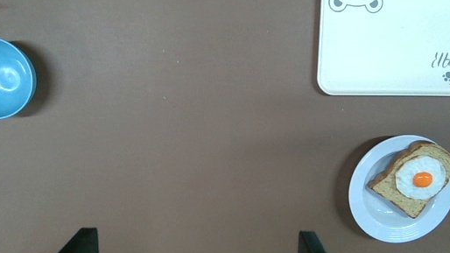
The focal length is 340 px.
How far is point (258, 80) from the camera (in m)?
0.64
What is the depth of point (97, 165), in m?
0.64
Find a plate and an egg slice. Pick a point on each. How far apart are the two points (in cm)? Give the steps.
Plate: at (409, 16), depth ~ 63.9 cm
Egg slice: at (421, 178), depth ~ 61.1 cm
Gap in the image plane ~ 30.3 cm
Depth gap = 63.9 - 61.1 = 2.8 cm
Distance = sqrt(gap in the image plane**2 + depth gap**2) = sqrt(30.3**2 + 2.8**2) = 30.4 cm
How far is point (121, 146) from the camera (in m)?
0.64
